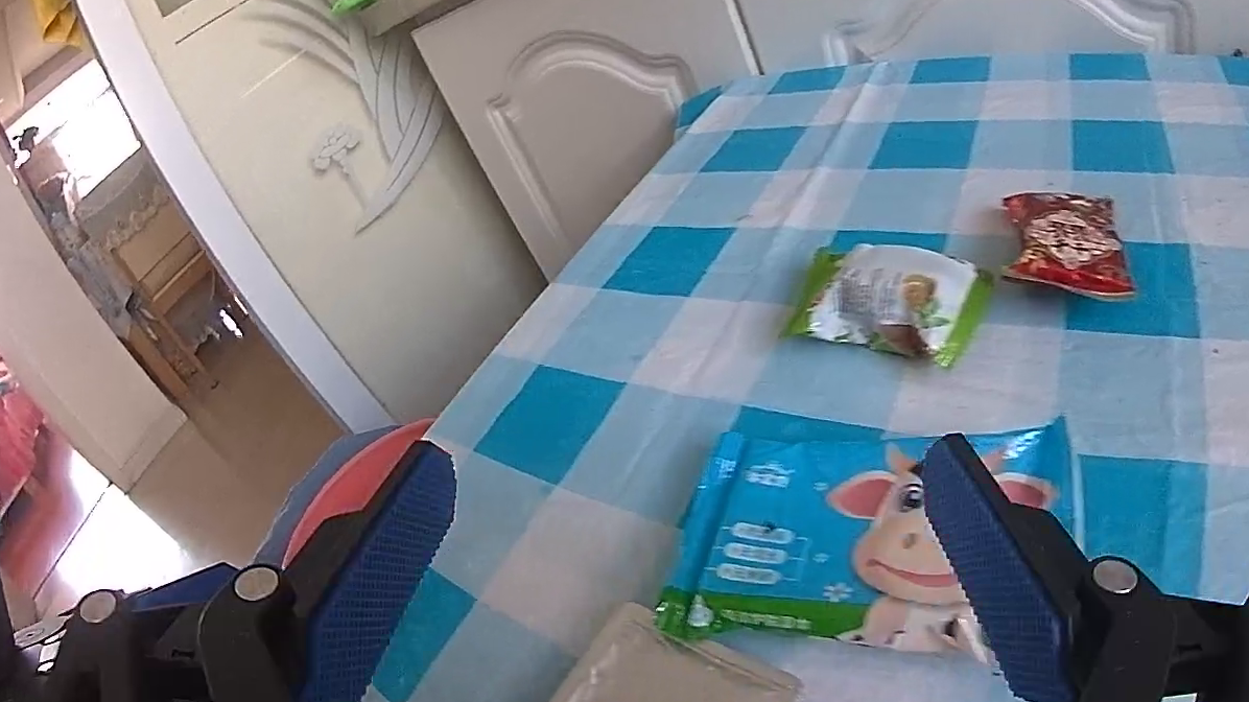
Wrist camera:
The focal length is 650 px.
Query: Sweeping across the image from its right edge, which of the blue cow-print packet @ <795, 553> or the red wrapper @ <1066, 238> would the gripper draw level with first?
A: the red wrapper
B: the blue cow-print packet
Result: A
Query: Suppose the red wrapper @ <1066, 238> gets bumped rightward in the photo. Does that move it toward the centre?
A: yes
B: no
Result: B
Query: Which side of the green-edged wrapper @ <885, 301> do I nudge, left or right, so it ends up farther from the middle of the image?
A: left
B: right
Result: A
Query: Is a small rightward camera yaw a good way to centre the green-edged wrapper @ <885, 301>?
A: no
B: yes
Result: B
